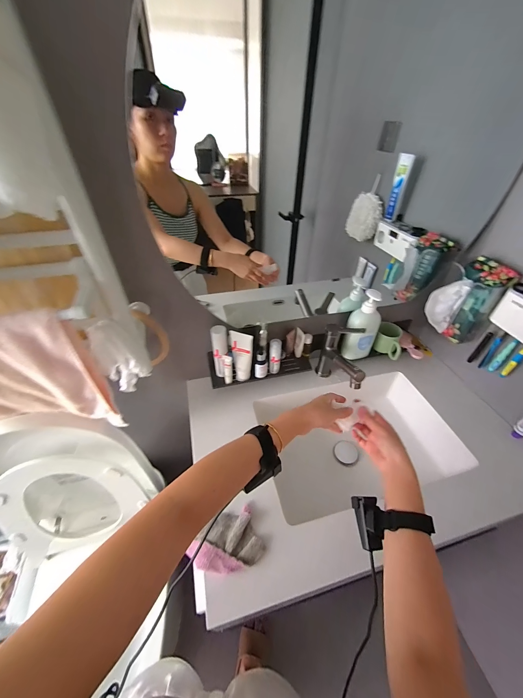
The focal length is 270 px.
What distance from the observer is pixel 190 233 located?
44.48 inches

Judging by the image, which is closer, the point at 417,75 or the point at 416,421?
the point at 416,421

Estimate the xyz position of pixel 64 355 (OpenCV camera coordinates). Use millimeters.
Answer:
(-302, 10, 409)

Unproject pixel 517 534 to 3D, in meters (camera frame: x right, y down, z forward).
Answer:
(1.099, 0.796, 1.138)

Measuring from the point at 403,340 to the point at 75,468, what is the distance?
1.04 m

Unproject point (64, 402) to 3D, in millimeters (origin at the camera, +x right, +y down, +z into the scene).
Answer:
(-373, 101, 503)

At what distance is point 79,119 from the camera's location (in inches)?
13.49

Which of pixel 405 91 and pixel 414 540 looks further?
pixel 405 91

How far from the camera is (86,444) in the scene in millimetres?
717

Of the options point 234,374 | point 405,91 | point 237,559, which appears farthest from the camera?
point 405,91

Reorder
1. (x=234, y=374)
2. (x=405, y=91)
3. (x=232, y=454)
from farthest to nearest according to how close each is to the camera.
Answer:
(x=405, y=91), (x=234, y=374), (x=232, y=454)

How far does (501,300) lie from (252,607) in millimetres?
875

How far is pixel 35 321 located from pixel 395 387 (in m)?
0.94

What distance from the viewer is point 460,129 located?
2.918 ft

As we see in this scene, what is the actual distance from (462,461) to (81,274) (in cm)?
94.9

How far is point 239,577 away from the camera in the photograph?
48.1 cm

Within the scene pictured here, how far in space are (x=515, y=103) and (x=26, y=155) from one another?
1.20 m

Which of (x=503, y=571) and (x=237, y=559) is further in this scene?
(x=503, y=571)

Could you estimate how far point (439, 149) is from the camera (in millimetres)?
953

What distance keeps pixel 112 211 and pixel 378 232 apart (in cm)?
95.3

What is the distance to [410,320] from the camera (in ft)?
3.07

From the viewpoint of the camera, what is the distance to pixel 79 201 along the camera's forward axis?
348 mm

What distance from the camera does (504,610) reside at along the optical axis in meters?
1.12
